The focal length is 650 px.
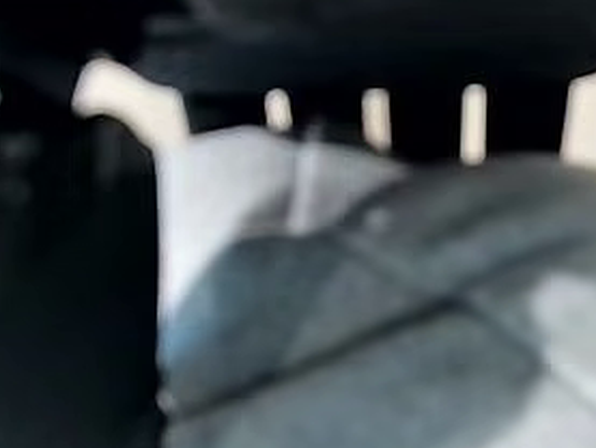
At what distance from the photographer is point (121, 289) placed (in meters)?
0.08

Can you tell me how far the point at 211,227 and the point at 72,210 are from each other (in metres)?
0.04

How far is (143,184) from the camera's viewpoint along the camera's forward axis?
0.245ft

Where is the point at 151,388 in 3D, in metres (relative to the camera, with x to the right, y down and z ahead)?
(-0.018, 0.021, 0.086)

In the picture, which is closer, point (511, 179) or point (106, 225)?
point (106, 225)

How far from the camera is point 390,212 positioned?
0.10m

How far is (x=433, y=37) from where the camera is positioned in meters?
0.07

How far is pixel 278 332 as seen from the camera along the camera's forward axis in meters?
0.09

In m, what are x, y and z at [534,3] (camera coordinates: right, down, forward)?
(0.023, -0.022, 0.061)

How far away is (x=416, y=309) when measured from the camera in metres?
0.09

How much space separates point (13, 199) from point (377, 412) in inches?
1.89

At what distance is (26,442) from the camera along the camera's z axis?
7.2 centimetres

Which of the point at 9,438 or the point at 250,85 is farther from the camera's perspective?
the point at 250,85

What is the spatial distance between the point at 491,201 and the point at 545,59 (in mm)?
24

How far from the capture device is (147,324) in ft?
0.27

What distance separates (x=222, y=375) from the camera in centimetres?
9.3

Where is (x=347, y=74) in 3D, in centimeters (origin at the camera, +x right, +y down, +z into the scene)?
(0.7, -2.0, 8.6)

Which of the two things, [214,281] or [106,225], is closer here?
[106,225]

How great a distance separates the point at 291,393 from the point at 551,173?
0.169ft

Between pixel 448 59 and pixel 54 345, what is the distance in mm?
54
